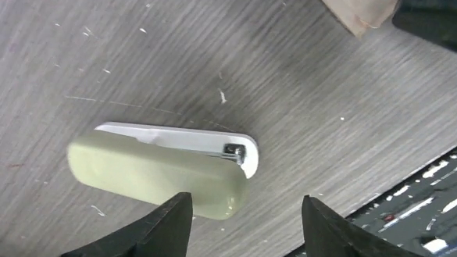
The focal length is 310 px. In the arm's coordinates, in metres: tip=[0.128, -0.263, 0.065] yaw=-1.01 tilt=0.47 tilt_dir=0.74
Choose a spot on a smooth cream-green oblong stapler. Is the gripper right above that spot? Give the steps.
Smooth cream-green oblong stapler: at (146, 163)
Going straight down, the gripper lands at: (246, 197)
Gap right in the image ≈ -0.051 m
Gap up in the image ≈ 0.013 m
Image right, in the arm's axes = (cos(yaw), sin(yaw)) = (cos(-1.01), sin(-1.01)) = (0.532, -0.847)
Image up, in the arm's axes = (-sin(yaw), cos(yaw)) = (0.847, 0.532)
Move = gap right · image right + gap up · image up = -0.051 · (0.532, -0.847) + 0.013 · (0.847, 0.532) = (-0.016, 0.050) m
Goal = tip + move = (0.128, -0.263) + (-0.016, 0.050) = (0.112, -0.213) m
Distance to move = √((-0.016)² + 0.050²) = 0.052 m
Lined up (within 0.02 m)? 0.052 ≥ 0.02, so no
